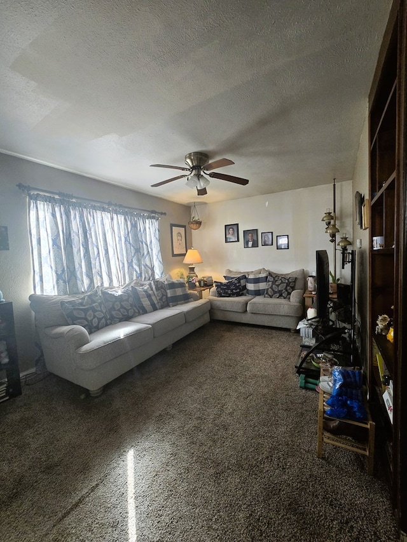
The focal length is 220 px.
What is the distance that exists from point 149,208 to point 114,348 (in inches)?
110

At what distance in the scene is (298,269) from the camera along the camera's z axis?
4379 mm

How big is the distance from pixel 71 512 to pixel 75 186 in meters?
3.27

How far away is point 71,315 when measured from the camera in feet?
8.09

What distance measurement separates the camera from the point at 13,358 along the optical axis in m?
2.24

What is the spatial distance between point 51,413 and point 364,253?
3.26m

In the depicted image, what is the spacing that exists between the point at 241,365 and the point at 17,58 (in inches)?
120

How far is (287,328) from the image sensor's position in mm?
3650

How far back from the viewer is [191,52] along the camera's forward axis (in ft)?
4.22

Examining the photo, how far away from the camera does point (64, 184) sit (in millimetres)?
2957

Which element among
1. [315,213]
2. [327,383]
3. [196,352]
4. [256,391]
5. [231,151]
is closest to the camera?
[327,383]

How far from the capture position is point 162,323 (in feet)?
9.42

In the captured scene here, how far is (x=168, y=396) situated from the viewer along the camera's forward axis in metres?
2.12

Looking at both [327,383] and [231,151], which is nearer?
[327,383]

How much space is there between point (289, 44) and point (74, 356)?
9.20 ft

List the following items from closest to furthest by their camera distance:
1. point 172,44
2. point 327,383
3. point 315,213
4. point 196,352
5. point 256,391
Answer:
point 172,44 → point 327,383 → point 256,391 → point 196,352 → point 315,213

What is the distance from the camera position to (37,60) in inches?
50.9

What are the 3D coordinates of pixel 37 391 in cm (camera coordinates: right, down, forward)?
(-170, 124, 229)

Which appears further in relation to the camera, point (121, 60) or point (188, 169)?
point (188, 169)

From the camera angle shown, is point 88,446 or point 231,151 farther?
point 231,151

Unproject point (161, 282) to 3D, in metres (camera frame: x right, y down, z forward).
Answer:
(-0.70, 0.19, 3.73)

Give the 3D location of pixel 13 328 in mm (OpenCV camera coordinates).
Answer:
(-1903, 572, 2238)

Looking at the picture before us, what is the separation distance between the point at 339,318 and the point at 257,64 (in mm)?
2273
